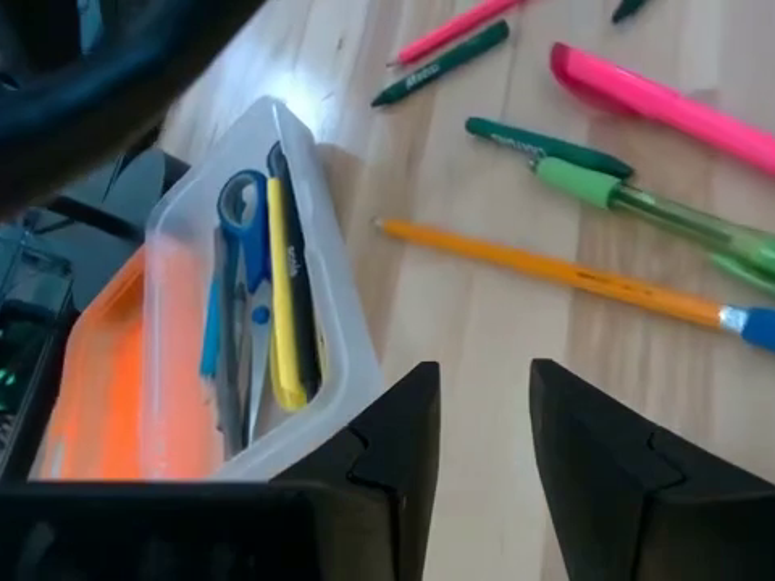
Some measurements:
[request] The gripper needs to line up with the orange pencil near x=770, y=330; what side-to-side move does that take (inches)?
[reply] About 3.1 in right.
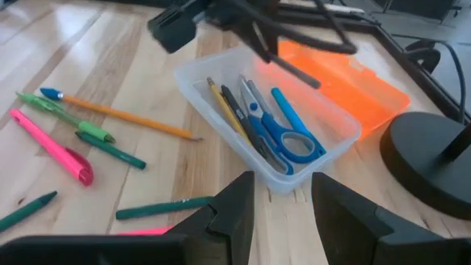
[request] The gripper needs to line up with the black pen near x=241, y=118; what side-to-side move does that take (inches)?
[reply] About 1.3 in left.
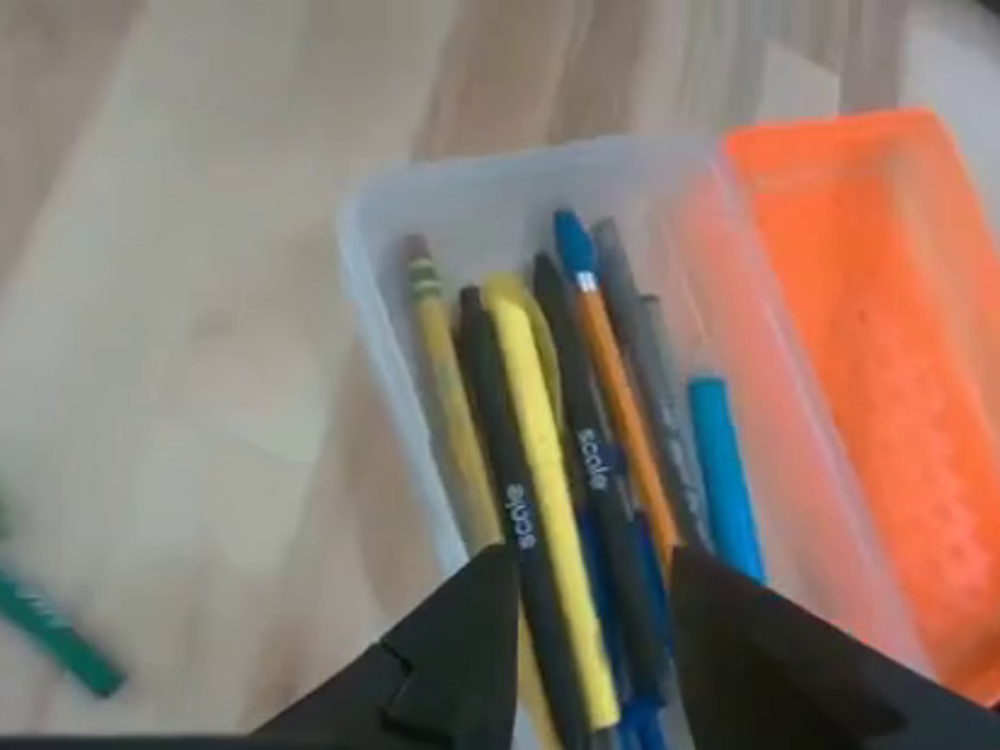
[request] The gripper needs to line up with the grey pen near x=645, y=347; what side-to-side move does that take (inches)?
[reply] About 1.2 in right.
